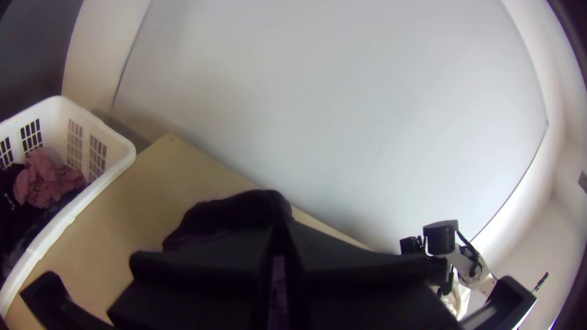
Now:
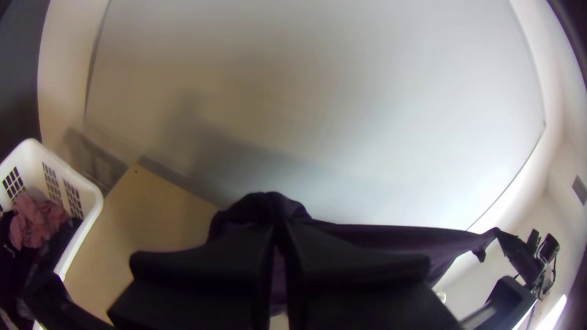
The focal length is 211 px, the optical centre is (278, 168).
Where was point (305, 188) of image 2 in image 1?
[334, 172]
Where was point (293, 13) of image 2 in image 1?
[330, 11]
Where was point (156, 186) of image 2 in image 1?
[191, 154]
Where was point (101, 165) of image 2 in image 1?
hidden
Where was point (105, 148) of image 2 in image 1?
[132, 127]
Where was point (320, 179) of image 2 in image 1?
[349, 163]
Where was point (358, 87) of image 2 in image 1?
[383, 76]
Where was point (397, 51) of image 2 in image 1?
[412, 47]
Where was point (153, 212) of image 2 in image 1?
[187, 174]
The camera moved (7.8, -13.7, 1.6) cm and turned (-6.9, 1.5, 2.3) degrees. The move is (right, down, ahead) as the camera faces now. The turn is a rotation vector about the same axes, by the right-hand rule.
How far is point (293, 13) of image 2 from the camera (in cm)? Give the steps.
In image 1: (330, 11)
Lens distortion: too large to triangulate
Depth by eye ≈ 37.8 cm
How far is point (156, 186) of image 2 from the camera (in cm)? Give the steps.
In image 1: (191, 154)
Lens distortion: too large to triangulate
Depth by eye ≈ 49.5 cm
